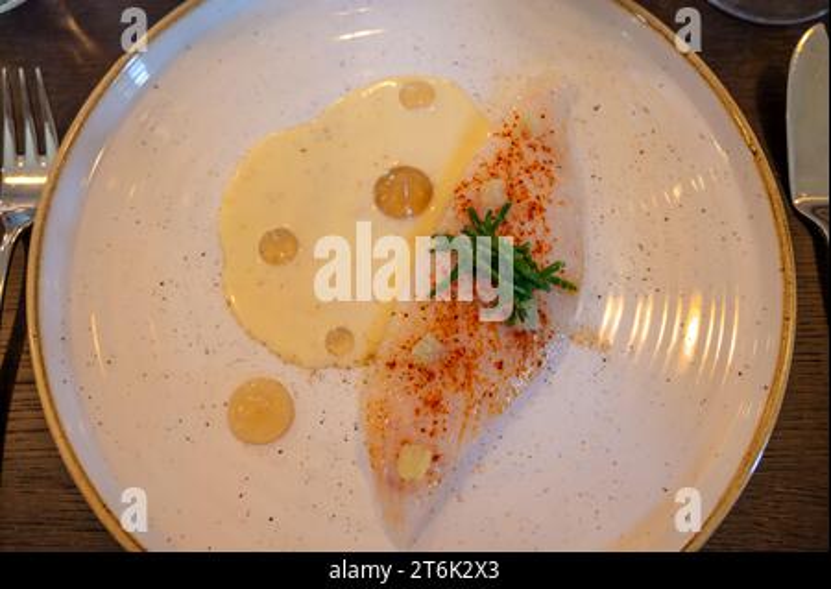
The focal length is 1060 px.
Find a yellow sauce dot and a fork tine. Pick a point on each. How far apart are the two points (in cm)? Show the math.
Yellow sauce dot: pixel (261, 410), depth ≈ 37.3 cm
Fork tine: pixel (26, 120), depth ≈ 39.7 cm
Offset in the image plane ≈ 14.0 cm
Depth offset = 39.7 − 37.3 = 2.4 cm
Straight-line distance = √(offset in the image plane² + depth offset²) = √(14.0² + 2.4²) = 14.2 cm
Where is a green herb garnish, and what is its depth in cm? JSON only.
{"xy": [521, 264], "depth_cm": 37.7}
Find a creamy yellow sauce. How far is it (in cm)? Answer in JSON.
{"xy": [331, 204], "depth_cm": 40.1}
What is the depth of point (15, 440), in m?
0.363
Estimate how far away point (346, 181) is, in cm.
40.4
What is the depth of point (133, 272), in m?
0.386
